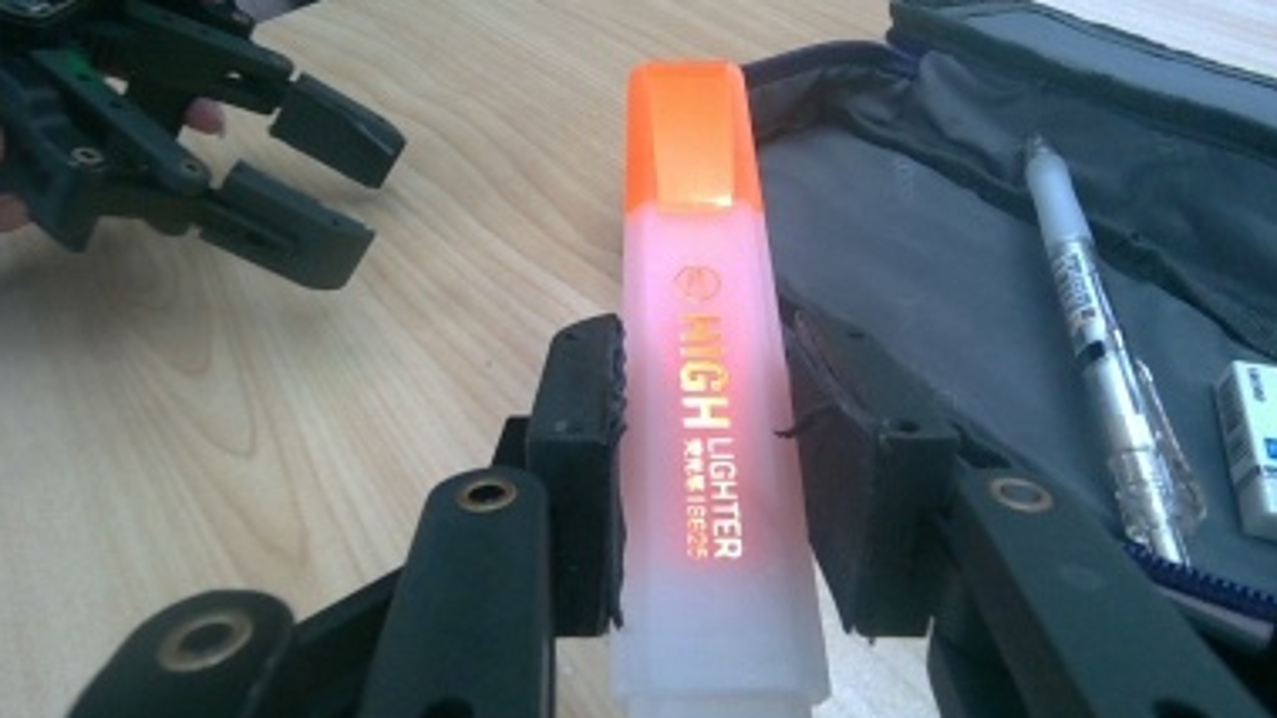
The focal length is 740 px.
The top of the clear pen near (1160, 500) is 1.0 inches above the table.
